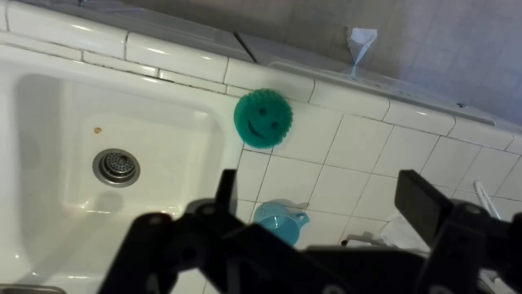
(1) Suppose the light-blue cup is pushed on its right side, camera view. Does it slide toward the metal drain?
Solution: Yes.
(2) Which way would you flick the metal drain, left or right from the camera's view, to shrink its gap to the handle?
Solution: Right.
